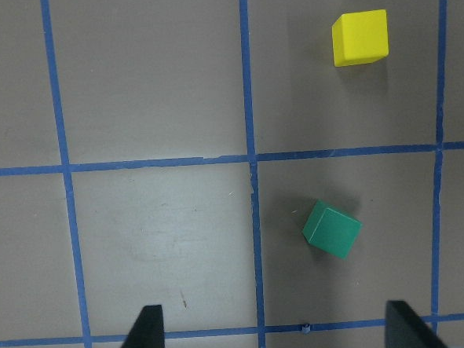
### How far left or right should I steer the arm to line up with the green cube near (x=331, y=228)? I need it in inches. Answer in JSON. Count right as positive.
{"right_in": 3.7}

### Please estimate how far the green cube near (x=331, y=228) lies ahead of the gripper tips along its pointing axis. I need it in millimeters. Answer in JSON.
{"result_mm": 271}

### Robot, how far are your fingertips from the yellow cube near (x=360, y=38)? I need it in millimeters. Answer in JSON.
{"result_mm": 346}

